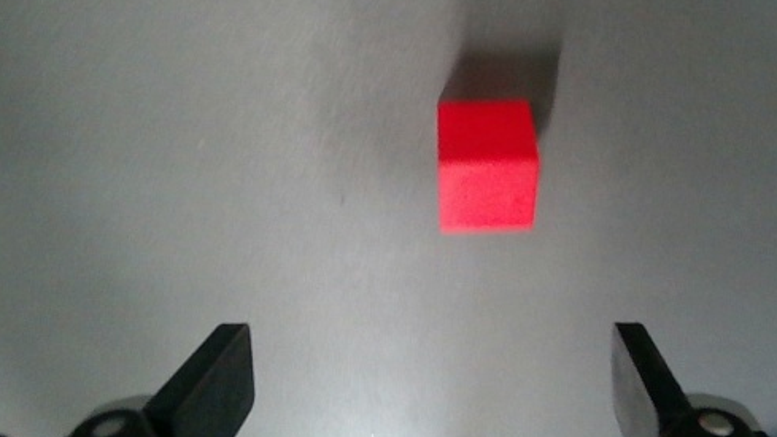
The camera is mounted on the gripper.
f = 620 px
(1) How wide is the red cube seen at [490, 159], for grasping purposes? No need to be exact.
Solution: 33 mm
(2) How far off is the red cube seen at [490, 159] from whoever took this picture? No need to be exact.
Solution: 205 mm
(3) Along whichever side is longest, how long is the red cube seen at [490, 159]? No need to be exact.
Solution: 48 mm
